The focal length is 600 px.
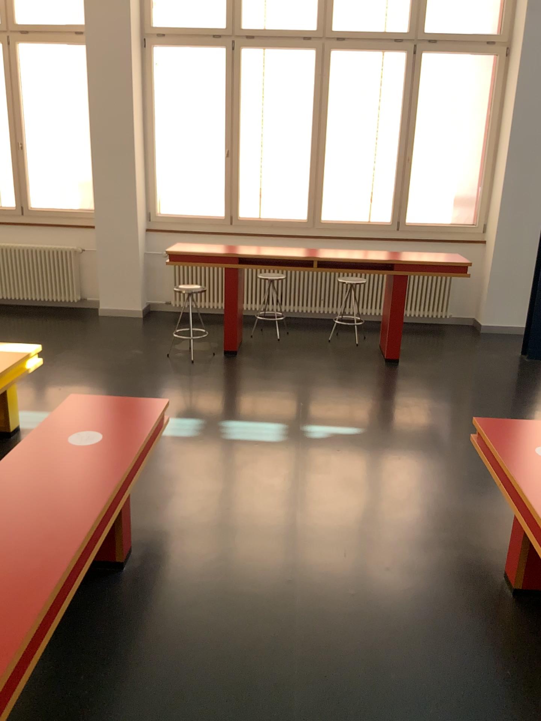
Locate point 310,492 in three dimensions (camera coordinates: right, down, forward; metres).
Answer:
(0.21, 0.72, 3.08)

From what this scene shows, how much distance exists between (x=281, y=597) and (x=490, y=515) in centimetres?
117

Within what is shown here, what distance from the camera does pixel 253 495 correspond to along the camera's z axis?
304 centimetres

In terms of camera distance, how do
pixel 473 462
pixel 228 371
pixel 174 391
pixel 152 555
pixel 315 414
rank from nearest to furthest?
pixel 152 555, pixel 473 462, pixel 315 414, pixel 174 391, pixel 228 371

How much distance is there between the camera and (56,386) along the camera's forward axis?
14.7 ft

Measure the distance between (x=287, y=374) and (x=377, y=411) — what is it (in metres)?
0.93

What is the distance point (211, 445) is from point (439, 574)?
1539 millimetres

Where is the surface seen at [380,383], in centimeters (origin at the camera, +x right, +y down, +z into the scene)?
(85, 23, 464)

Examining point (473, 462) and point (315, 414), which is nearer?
point (473, 462)

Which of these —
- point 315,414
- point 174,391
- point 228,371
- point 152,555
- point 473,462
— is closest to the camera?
point 152,555

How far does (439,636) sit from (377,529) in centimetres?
66

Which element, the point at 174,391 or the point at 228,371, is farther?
the point at 228,371

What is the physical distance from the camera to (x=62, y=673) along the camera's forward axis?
1937mm

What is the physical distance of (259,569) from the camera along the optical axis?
2482mm

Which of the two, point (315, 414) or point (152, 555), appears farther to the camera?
point (315, 414)

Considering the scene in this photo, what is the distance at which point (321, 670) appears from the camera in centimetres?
199

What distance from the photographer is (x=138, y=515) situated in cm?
280

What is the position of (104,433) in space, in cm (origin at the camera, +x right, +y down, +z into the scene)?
(-71, 35, 262)

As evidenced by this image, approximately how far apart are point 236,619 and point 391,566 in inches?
28.3

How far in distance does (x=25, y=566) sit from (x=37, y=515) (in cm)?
26

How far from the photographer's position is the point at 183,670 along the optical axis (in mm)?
1969

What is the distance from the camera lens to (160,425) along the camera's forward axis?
2865 mm

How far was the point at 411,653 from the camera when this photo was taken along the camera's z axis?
208 cm
